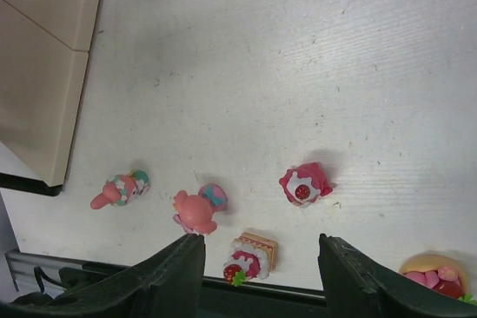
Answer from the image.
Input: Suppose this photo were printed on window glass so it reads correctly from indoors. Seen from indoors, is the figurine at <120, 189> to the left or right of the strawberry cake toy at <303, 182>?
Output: Left.
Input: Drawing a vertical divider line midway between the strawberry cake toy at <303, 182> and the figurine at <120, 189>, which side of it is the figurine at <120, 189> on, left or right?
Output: Left.
